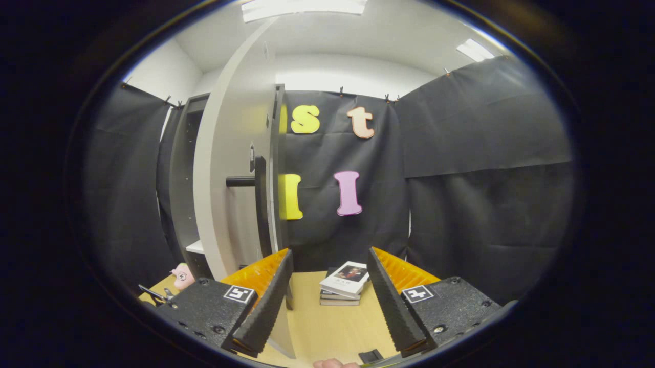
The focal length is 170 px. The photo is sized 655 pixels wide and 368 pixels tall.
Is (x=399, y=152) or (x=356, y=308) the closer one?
(x=356, y=308)

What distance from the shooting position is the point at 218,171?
0.101 metres

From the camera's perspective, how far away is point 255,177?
0.116 metres

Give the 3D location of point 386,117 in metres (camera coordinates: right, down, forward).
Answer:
(0.405, -0.563, 1.007)

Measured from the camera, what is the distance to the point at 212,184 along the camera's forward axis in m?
0.092

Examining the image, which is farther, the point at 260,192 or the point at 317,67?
the point at 317,67

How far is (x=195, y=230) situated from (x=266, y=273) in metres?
0.586

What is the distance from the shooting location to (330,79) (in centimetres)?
100.5

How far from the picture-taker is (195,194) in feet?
0.275

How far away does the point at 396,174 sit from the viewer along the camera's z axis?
3.247 ft

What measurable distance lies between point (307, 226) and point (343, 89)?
3.661ft

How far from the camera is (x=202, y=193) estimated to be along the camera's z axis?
86mm

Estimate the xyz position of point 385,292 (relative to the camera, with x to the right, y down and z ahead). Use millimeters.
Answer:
(36, 75, 80)

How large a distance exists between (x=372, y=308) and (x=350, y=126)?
1125 millimetres

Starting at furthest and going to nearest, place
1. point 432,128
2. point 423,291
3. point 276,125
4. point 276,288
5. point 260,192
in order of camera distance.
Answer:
point 432,128 > point 276,125 > point 260,192 > point 276,288 > point 423,291

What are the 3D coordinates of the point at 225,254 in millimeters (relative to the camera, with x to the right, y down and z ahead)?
(-79, 58, 98)

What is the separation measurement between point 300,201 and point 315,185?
0.141 metres

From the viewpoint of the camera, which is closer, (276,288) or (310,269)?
(276,288)

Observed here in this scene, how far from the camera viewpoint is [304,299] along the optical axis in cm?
53.6

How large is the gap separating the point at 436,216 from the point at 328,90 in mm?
1182

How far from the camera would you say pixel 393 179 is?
99.0 centimetres

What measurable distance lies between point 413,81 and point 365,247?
165.6 centimetres

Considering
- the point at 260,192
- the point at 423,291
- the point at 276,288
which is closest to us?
the point at 423,291
